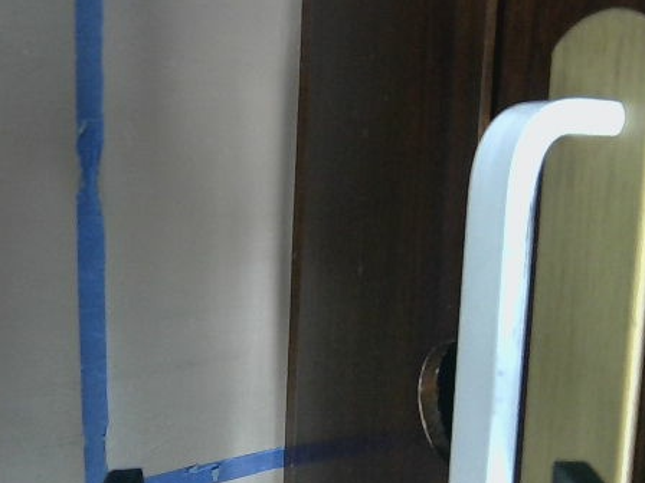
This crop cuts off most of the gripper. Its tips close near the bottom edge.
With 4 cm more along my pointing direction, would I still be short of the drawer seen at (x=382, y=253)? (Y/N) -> Y
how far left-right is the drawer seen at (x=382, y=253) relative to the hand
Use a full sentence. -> I need to move sideways to line up with the drawer seen at (x=382, y=253), and the move is 2.0 cm to the right.
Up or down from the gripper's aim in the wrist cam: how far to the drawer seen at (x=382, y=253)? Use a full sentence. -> To line the gripper up with the drawer seen at (x=382, y=253) in its own frame, it must move 4.4 cm up.
